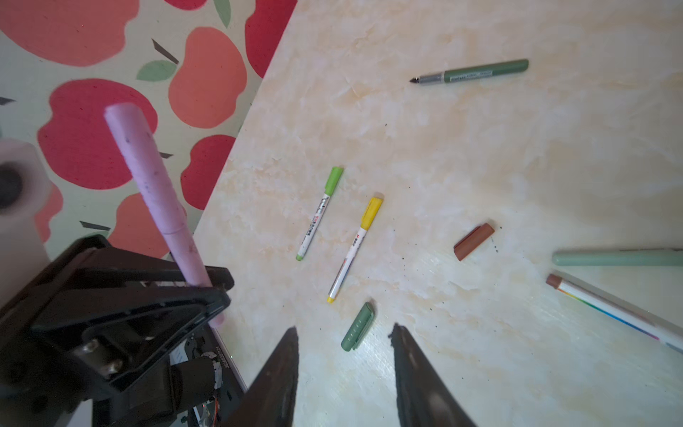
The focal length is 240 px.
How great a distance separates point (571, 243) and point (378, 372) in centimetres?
21.9

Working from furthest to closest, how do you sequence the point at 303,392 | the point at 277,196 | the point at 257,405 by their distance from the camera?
the point at 277,196, the point at 303,392, the point at 257,405

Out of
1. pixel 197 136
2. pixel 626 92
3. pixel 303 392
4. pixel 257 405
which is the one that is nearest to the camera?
pixel 257 405

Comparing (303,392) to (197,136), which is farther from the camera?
(197,136)

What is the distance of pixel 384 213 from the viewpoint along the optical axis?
298 millimetres

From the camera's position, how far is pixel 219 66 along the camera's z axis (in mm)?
500

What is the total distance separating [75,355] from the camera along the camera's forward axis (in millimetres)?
121

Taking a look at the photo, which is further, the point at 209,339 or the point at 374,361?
the point at 209,339

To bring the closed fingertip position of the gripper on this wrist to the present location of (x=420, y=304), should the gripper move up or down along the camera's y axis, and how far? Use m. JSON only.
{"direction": "down", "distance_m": 0.051}

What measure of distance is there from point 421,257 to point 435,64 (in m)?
0.23

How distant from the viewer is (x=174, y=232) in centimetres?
12.2

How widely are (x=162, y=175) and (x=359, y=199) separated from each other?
0.777 ft

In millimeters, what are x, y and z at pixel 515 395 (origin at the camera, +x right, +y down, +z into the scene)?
(143, 152, 200)

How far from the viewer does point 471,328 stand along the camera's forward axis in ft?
0.74

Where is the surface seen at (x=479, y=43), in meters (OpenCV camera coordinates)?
(0.155, -0.172, 0.275)

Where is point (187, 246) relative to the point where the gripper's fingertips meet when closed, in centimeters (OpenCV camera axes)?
(-8.5, -2.8, 3.4)

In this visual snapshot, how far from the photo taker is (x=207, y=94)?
50.5 cm

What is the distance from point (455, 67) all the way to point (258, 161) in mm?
356

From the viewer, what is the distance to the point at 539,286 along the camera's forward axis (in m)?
0.21

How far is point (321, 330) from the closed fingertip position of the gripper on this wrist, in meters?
0.24

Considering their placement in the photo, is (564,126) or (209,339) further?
(209,339)

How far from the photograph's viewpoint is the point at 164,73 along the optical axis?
17.45 inches

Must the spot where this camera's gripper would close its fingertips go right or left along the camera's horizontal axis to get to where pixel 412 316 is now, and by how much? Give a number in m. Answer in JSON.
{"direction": "right", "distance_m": 0.073}

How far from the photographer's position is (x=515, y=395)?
0.20 m

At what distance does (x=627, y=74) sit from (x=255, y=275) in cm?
49.1

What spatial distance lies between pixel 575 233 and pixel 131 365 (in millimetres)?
330

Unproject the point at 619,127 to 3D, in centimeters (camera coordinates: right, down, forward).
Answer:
(22.9, -5.8, 19.8)
